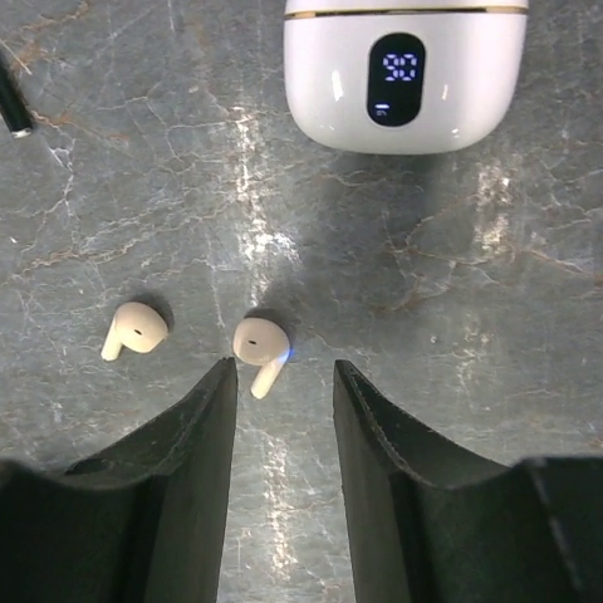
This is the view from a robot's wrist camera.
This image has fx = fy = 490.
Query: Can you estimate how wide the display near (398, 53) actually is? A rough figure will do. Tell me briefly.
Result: It measures about 12 mm.
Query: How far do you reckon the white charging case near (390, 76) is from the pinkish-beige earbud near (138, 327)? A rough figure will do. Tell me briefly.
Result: Estimated: 107 mm.
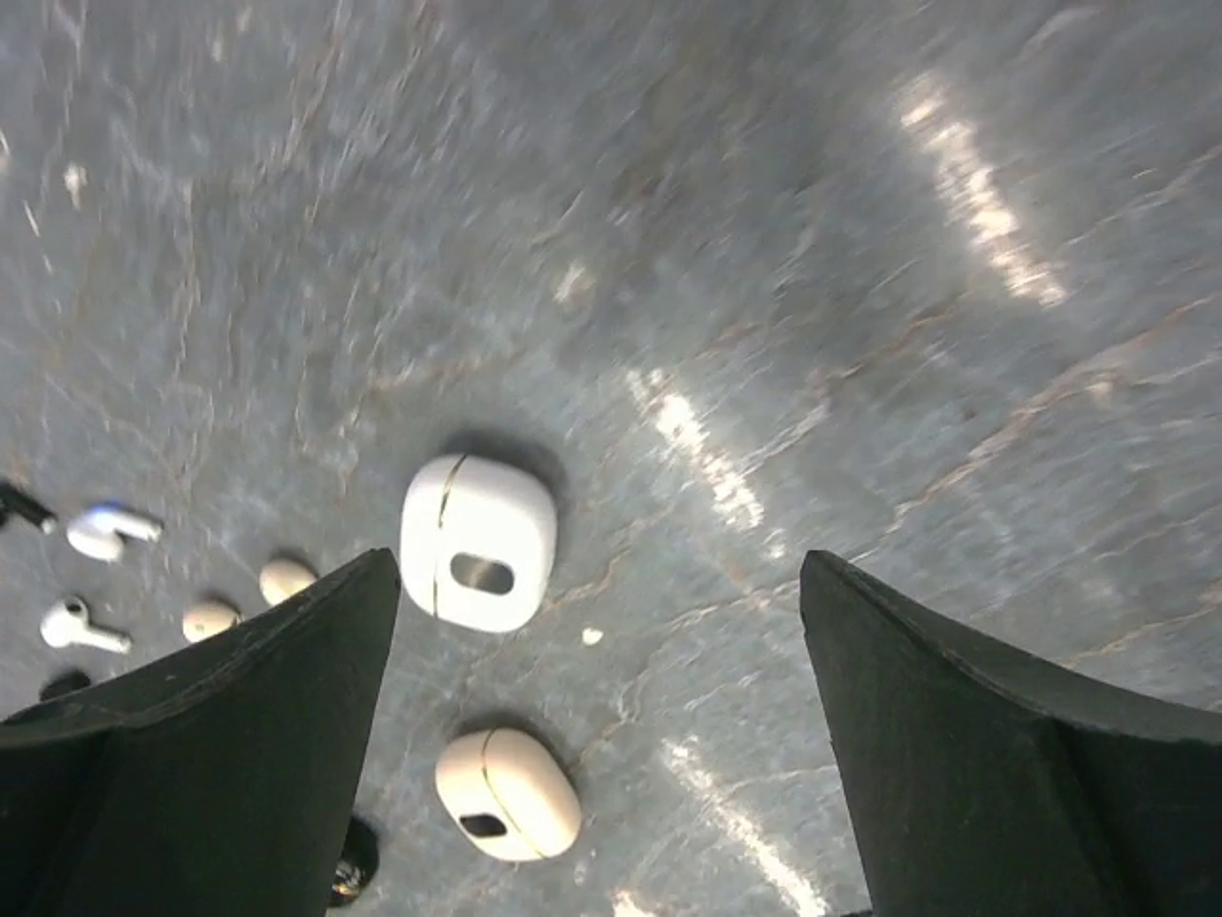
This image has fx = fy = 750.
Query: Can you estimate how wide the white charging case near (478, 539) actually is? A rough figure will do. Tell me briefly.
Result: It measures about 44 mm.
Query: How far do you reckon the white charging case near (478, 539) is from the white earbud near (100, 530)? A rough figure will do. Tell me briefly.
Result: Estimated: 155 mm.
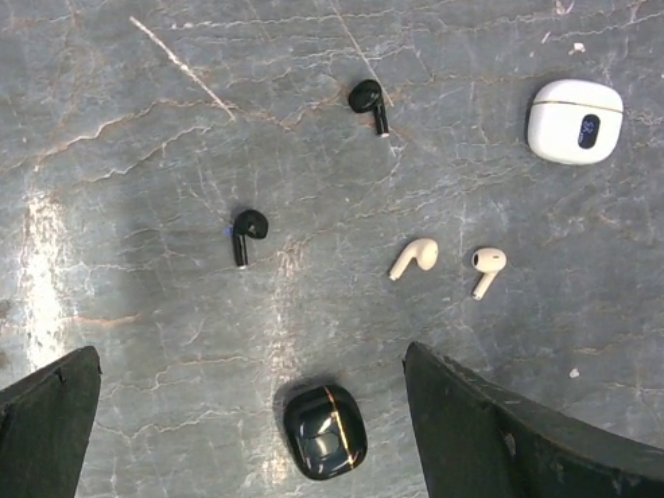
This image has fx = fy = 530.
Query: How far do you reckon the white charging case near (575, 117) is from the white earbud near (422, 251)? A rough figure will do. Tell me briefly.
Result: Estimated: 111 mm.
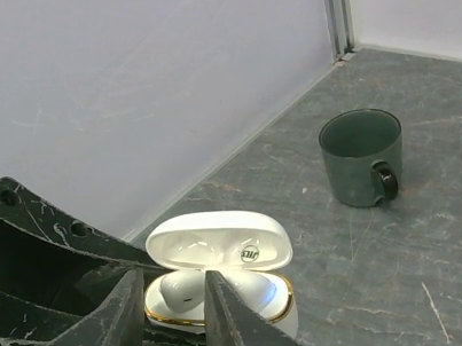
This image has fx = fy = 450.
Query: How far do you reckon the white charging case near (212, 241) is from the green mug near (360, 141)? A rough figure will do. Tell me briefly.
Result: Estimated: 459 mm.
